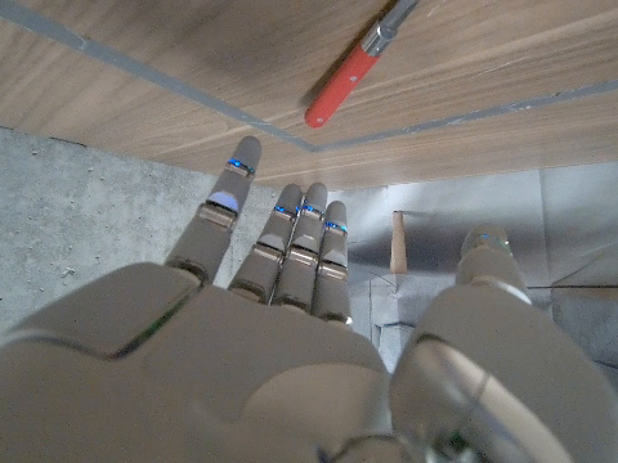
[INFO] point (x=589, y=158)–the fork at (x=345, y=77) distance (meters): 0.384
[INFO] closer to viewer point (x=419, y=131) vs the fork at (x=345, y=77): fork at (x=345, y=77)
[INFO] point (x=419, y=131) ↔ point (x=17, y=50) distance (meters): 0.295
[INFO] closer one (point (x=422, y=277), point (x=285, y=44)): point (x=285, y=44)
